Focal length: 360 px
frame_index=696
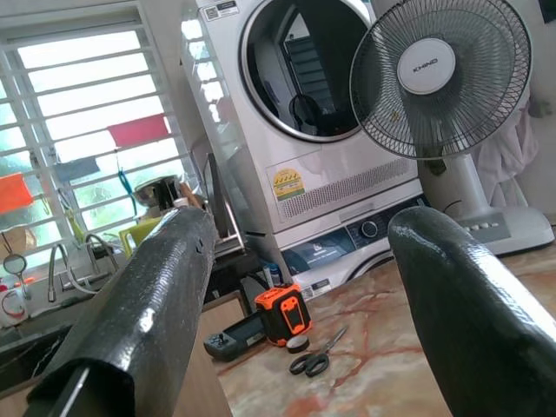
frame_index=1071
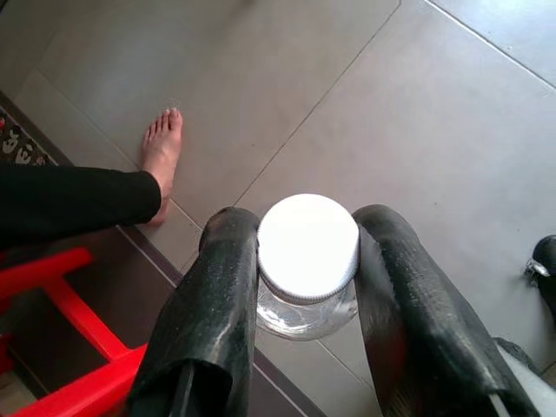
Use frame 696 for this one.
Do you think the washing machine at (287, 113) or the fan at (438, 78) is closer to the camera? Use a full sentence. Comparing how far the washing machine at (287, 113) and the fan at (438, 78) are from the camera, the nearer is the fan.
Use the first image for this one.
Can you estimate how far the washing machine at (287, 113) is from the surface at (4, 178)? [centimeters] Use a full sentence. Measured point to point, the surface at (4, 178) and the washing machine at (287, 113) are 108.5 centimeters apart.
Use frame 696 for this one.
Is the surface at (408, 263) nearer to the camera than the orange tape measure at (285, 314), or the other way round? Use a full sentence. Of the orange tape measure at (285, 314) and the surface at (408, 263), the camera is closer to the surface at (408, 263).
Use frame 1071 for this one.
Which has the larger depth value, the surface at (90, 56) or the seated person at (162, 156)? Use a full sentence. From the camera's viewpoint, the farther of the surface at (90, 56) and the seated person at (162, 156) is the surface at (90, 56).
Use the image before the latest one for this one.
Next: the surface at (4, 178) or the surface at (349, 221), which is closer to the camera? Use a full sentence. Checking the surface at (4, 178) against the surface at (349, 221), the one with less depth is the surface at (349, 221).
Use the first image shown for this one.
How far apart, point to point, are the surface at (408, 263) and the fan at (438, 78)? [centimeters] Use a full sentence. The fan at (438, 78) lies at a distance from the surface at (408, 263) of about 69.2 centimeters.
